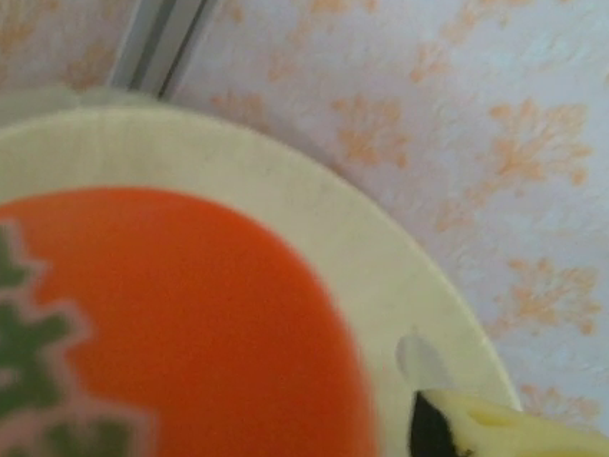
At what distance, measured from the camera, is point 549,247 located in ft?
1.101

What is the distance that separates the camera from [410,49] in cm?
31.7

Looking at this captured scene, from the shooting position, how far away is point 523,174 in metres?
0.322

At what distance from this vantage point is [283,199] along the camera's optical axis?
0.289 meters

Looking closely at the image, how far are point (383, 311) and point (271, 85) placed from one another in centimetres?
16.8

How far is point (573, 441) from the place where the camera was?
2.98 inches

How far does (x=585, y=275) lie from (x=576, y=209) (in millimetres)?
41

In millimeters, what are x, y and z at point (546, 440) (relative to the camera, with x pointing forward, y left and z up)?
(76, -31, -27)

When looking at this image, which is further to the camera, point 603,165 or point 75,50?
point 75,50

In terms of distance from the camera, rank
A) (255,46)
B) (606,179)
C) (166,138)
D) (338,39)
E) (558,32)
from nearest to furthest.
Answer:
(166,138)
(558,32)
(606,179)
(338,39)
(255,46)

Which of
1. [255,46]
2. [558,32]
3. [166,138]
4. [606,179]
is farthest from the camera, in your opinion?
[255,46]

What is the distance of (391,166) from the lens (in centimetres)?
35.8

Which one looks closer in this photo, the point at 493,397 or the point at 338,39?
the point at 493,397

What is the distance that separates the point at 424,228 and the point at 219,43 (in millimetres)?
181

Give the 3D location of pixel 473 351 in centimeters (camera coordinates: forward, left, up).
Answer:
(27.0, -7.6, -5.6)

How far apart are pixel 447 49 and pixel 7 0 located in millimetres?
225

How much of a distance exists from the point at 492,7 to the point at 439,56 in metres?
0.035

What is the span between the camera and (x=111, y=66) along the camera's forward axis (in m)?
0.368

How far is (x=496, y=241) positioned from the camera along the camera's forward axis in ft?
1.144

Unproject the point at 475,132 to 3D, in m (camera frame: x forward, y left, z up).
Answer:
(0.324, -0.094, 0.054)

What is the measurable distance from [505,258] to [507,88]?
0.103 m

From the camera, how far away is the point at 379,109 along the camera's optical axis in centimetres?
34.3

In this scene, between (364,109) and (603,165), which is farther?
(364,109)
